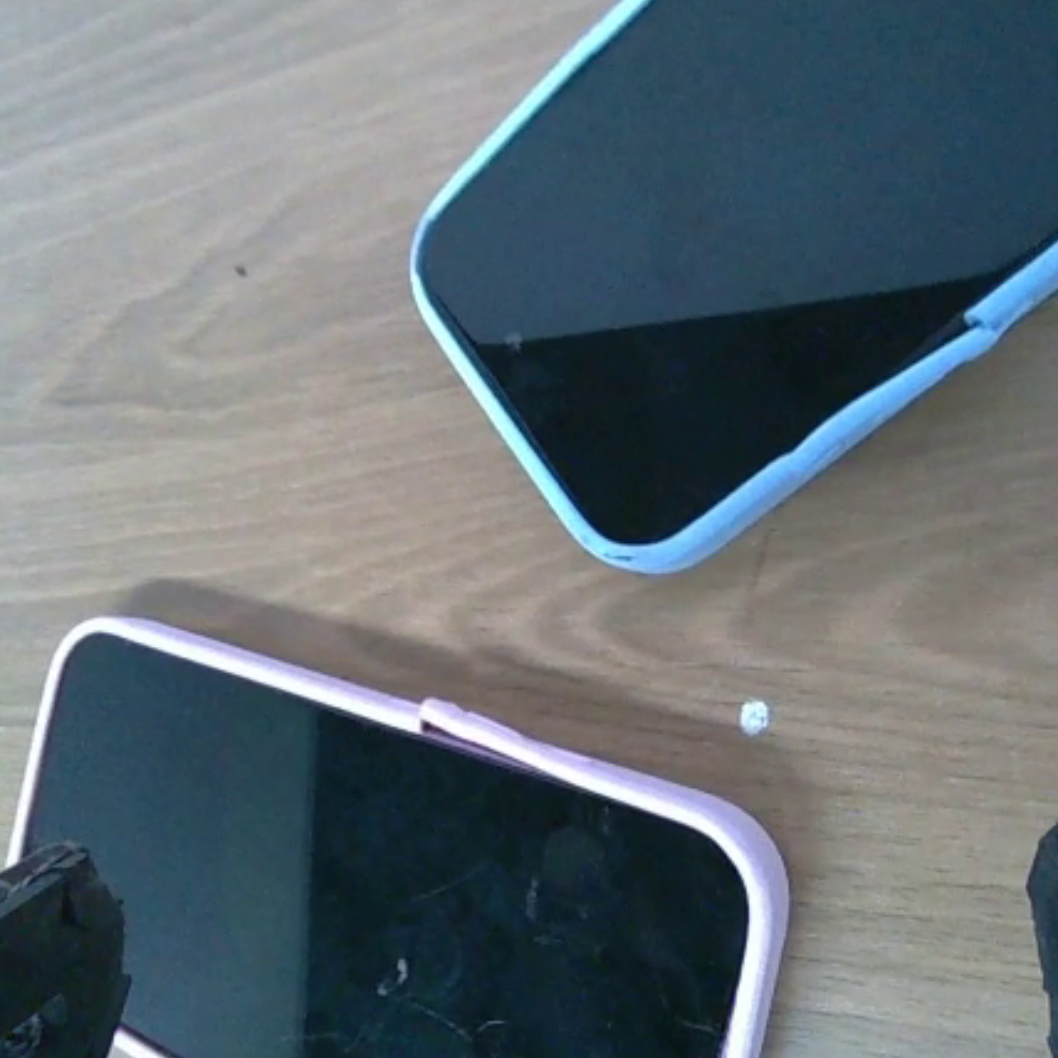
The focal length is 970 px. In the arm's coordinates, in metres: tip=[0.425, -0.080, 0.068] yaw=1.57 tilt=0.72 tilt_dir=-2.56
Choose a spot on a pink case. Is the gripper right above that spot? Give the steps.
Pink case: pixel (725, 824)
Where the gripper would land: (710, 834)
Error right in the picture ≈ 0.002 m
Error up in the picture ≈ 0.001 m
Picture right, in the arm's axes = (cos(yaw), sin(yaw)) = (cos(1.57), sin(1.57)) = (0.001, 1.000)
Picture up, in the arm's axes = (-sin(yaw), cos(yaw)) = (-1.000, 0.001)
Move = error right · picture right + error up · picture up = 0.002 · (0.001, 1.000) + 0.001 · (-1.000, 0.001) = (-0.001, 0.002) m
Goal = tip + move = (0.425, -0.080) + (-0.001, 0.002) = (0.424, -0.078) m
Length of the move = √((-0.001)² + 0.002²) = 0.002 m
Lined up (within 0.02 m)? 0.002 < 0.02, so yes
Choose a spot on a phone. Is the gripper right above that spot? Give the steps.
Phone: pixel (423, 928)
Where the gripper would land: (710, 834)
Error right in the picture ≈ -0.048 m
Error up in the picture ≈ -0.018 m
Picture right, in the arm's axes = (cos(yaw), sin(yaw)) = (cos(1.57), sin(1.57)) = (0.001, 1.000)
Picture up, in the arm's axes = (-sin(yaw), cos(yaw)) = (-1.000, 0.001)
Move = error right · picture right + error up · picture up = -0.048 · (0.001, 1.000) + (-0.018) · (-1.000, 0.001) = (0.018, -0.048) m
Goal = tip + move = (0.425, -0.080) + (0.018, -0.048) = (0.443, -0.128) m
Length of the move = √(0.018² + (-0.048)²) = 0.051 m
Lined up (within 0.02 m)? 0.051 ≥ 0.02, so no
